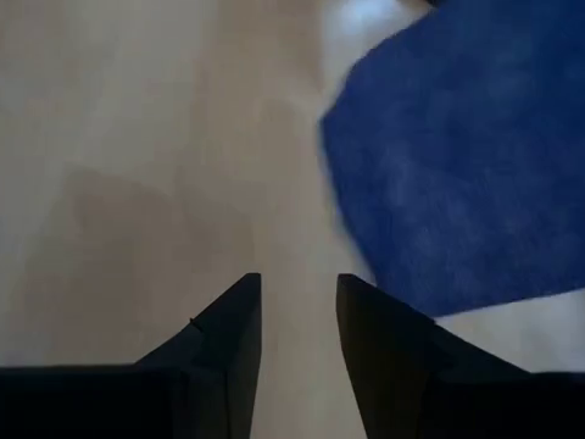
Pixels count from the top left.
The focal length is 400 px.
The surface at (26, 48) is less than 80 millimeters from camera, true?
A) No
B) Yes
A) No
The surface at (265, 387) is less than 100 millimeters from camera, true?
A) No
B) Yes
A) No
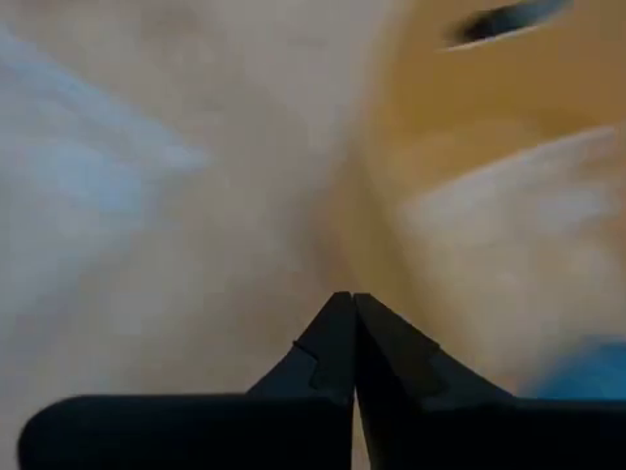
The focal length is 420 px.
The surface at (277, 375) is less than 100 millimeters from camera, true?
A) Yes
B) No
A) Yes
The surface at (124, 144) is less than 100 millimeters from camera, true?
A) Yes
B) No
B) No
